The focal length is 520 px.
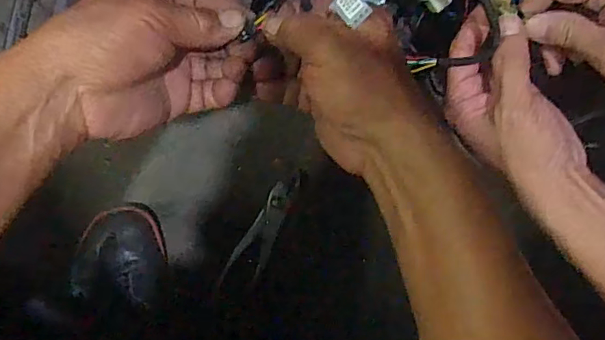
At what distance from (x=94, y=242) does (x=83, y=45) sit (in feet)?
1.189

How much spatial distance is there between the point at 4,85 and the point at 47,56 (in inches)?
0.95

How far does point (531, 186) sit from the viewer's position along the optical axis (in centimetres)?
32.0

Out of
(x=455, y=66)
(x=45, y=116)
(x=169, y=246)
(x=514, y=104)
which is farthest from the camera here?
(x=169, y=246)

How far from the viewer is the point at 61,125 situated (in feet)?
0.853

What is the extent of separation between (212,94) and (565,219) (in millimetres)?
232

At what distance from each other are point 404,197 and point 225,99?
124 millimetres

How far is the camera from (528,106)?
0.304m

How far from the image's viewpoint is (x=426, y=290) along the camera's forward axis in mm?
261

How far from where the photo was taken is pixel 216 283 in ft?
1.976

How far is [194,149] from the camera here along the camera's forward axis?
0.604 meters

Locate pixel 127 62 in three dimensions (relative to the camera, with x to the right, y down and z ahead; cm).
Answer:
(-8.8, -5.4, 26.3)

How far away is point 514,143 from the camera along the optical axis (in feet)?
1.020

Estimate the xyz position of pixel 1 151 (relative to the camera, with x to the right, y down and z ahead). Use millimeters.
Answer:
(-138, -9, 239)

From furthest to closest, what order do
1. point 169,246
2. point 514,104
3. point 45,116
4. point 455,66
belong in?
point 169,246 > point 455,66 > point 514,104 > point 45,116

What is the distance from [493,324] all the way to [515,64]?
15.4 centimetres

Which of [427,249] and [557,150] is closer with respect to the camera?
[427,249]

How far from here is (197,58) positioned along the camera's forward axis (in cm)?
32.4

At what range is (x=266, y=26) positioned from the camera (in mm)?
310

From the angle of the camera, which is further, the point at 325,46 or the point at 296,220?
the point at 296,220

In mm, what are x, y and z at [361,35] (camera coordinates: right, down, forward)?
(30, -68, 265)

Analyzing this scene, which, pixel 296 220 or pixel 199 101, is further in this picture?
pixel 296 220

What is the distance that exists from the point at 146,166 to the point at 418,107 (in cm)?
40.7
